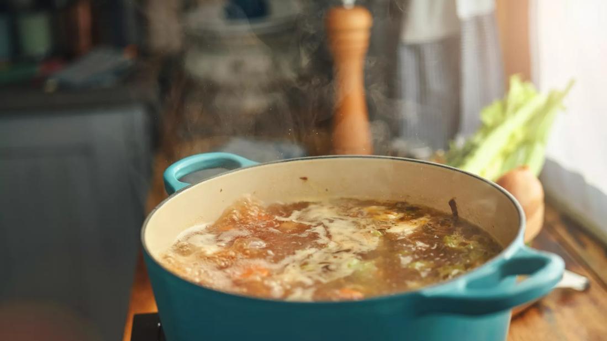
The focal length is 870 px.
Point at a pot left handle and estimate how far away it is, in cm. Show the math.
Pixel: (200, 165)
Edge pixels: (164, 177), (256, 162)
Size in the image = √((256 - 164)² + (177 - 162)²) = 93 px
Actual size ≈ 7.6 cm
Depth = focal length × actual size / size in the image = 870 × 7.6 / 93 = 71.1 cm
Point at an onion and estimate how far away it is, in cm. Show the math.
Pixel: (526, 197)
Edge pixels: (516, 168), (539, 232)
Size in the image = √((539 - 516)² + (232 - 168)²) = 68 px
Actual size ≈ 6.3 cm
Depth = focal length × actual size / size in the image = 870 × 6.3 / 68 = 80.6 cm
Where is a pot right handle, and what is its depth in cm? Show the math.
Pixel: (498, 290)
Edge pixels: (427, 307), (564, 263)
Size in the image = √((564 - 427)² + (307 - 263)²) = 144 px
Actual size ≈ 8.2 cm
Depth = focal length × actual size / size in the image = 870 × 8.2 / 144 = 49.5 cm
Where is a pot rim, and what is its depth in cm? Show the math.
Pixel: (368, 300)
Edge pixels: (143, 243), (522, 230)
Size in the image = √((522 - 143)² + (243 - 230)²) = 379 px
Actual size ≈ 22.8 cm
Depth = focal length × actual size / size in the image = 870 × 22.8 / 379 = 52.3 cm
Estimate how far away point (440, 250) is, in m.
0.624
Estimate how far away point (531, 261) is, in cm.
52.0
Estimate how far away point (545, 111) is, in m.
1.001
